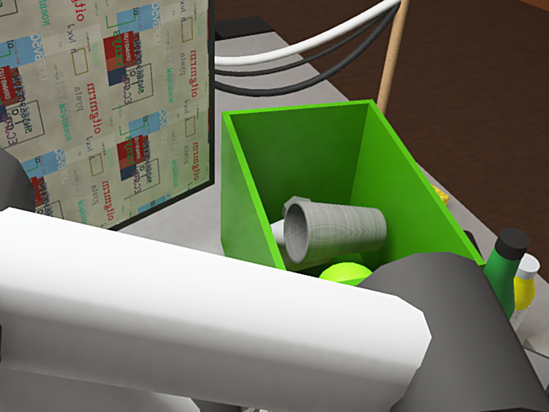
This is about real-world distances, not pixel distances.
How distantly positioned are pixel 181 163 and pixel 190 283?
432 mm

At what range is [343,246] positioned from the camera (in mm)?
718

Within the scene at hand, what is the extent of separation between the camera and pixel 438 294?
1.140 ft

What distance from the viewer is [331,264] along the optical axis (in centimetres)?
86.9

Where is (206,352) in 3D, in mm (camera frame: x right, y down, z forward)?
(-33, 70, 294)

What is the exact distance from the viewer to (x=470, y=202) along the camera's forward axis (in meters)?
2.387

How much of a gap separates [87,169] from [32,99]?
0.104 m

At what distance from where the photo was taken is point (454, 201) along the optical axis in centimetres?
99.8

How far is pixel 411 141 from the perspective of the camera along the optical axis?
2675 millimetres

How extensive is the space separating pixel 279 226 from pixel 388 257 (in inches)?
5.85

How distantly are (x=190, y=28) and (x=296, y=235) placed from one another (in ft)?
0.916

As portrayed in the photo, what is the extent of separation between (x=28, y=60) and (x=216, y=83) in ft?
1.228

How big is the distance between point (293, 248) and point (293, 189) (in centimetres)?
13.0

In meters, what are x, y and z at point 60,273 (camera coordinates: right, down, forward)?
(-0.097, 0.031, 0.281)

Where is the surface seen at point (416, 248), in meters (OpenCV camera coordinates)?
(0.165, 0.050, 0.708)

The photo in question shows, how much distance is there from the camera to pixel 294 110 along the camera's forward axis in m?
0.769

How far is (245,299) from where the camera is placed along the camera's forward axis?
30.4 cm

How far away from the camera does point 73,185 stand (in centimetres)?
62.6
